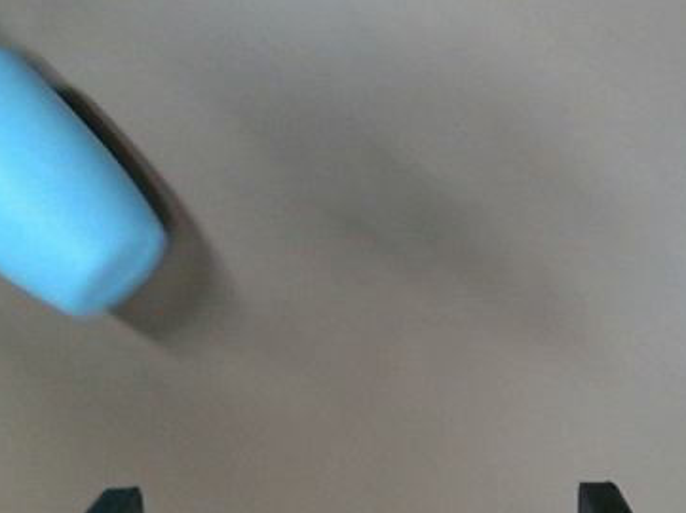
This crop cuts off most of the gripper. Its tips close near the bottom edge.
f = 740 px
Are the gripper fingertips closer than 3.3 inches to the cup? no
